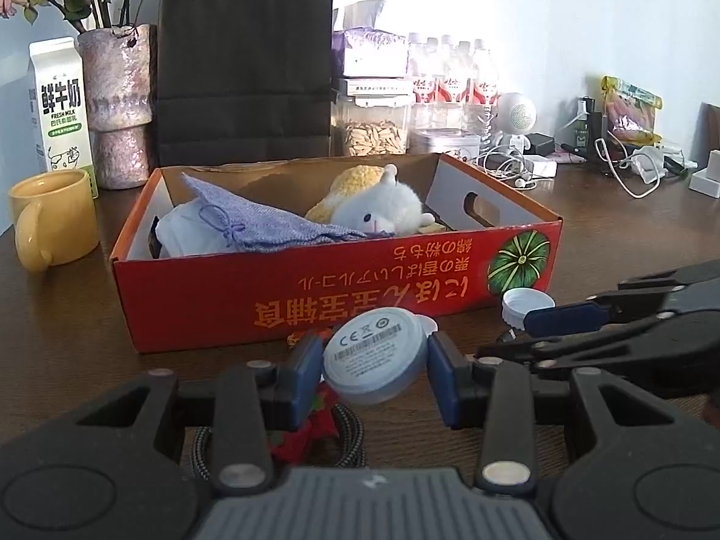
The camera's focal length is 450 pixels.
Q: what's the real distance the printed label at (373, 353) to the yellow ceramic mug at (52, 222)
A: 38.3 centimeters
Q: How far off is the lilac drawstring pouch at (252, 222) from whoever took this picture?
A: 27.8 centimeters
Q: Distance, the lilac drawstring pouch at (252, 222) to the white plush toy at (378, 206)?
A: 9.8 centimeters
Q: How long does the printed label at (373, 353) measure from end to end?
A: 2.0 centimeters
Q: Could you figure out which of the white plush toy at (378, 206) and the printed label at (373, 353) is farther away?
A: the white plush toy
